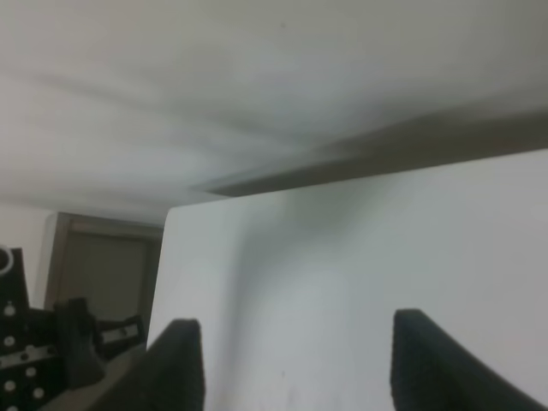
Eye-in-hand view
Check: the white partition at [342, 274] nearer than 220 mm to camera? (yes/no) No
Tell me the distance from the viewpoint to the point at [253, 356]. Roughly 500 mm from the viewpoint.
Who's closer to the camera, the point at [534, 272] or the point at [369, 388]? Should be the point at [534, 272].
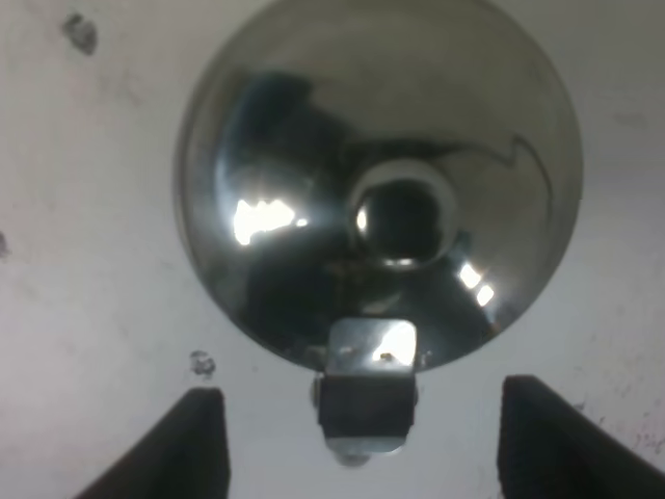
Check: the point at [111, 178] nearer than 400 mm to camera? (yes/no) Yes
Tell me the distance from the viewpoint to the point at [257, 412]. Roughly 225 mm from the viewpoint.
